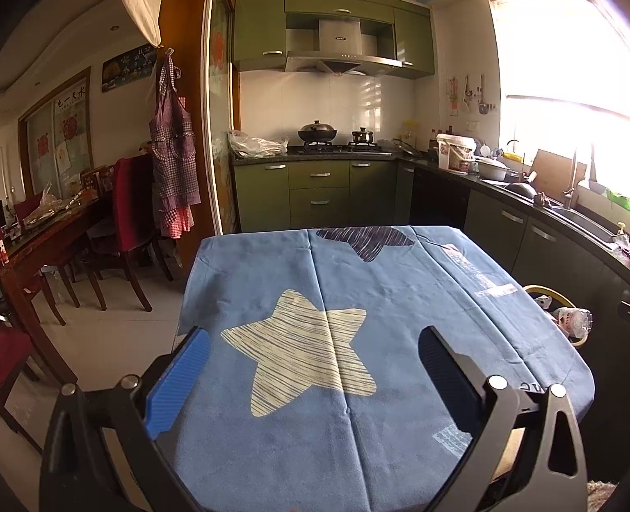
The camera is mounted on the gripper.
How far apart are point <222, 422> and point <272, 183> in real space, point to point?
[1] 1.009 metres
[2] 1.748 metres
2
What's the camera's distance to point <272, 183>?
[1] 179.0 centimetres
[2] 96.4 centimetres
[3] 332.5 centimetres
1
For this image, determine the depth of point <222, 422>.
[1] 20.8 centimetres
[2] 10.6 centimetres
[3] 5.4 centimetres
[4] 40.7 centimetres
1
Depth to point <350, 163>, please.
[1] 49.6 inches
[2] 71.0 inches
2
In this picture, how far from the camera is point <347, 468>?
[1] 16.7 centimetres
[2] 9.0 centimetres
1
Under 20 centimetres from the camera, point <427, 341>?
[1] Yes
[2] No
1
